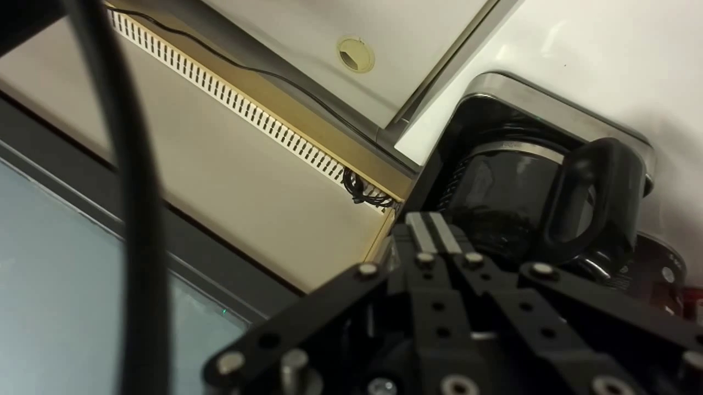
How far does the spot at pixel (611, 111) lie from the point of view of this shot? 418 mm
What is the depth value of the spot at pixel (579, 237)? 302 mm
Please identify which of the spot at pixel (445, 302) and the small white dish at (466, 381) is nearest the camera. I don't see the small white dish anywhere in the frame.
